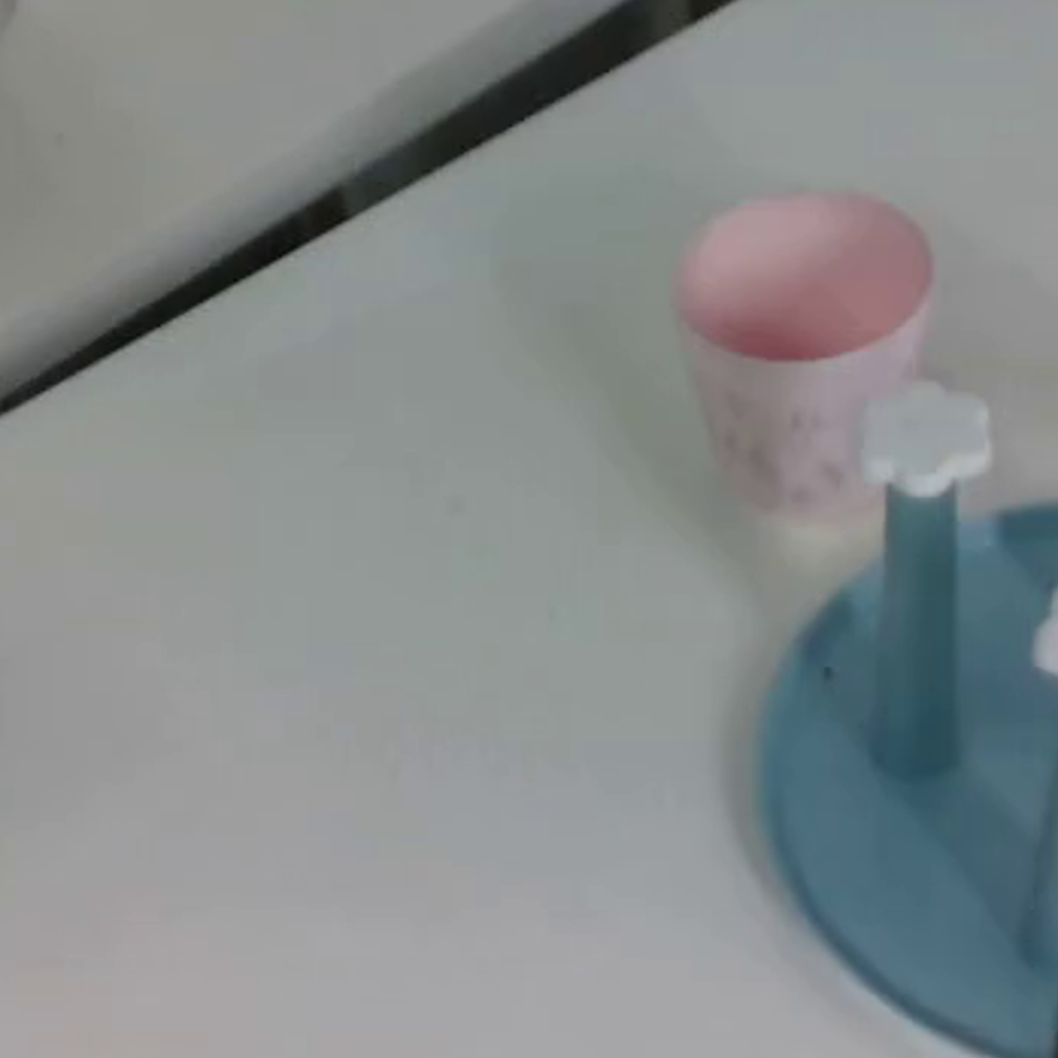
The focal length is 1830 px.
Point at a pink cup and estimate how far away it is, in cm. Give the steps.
Pixel: (807, 286)
Edge pixels: (804, 195), (804, 516)
Span in pixels = 516 - 195 = 321 px
Physical span ≈ 9.9 cm
Depth = focal length · physical span / span in pixels = 1830 · 9.9 / 321 = 56.4 cm
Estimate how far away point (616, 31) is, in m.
0.88
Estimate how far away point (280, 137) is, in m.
0.78
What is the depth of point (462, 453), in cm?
63.7
